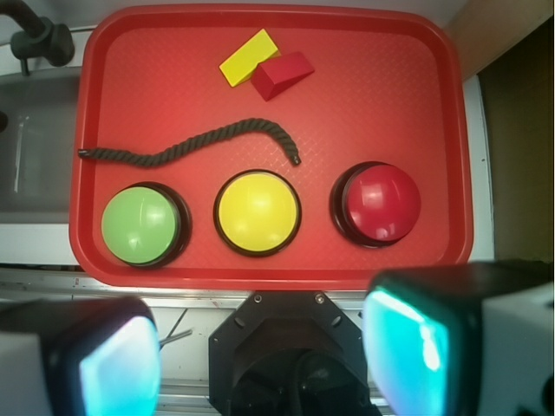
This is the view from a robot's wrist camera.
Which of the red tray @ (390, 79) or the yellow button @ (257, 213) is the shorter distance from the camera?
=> the yellow button
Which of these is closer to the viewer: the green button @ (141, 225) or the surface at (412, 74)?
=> the green button @ (141, 225)
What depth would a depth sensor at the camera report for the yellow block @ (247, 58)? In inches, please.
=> 11.6 inches
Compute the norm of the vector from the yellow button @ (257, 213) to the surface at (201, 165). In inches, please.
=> 3.4 inches
